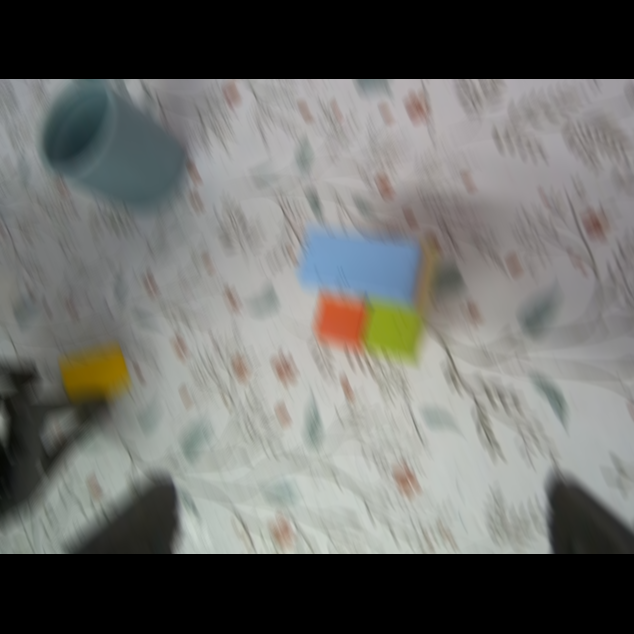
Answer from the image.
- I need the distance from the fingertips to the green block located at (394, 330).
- about 119 millimetres
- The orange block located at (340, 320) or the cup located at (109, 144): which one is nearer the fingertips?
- the orange block
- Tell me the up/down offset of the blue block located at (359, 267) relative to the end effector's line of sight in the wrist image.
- up by 7 millimetres
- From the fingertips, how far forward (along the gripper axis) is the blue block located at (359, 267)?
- about 112 millimetres
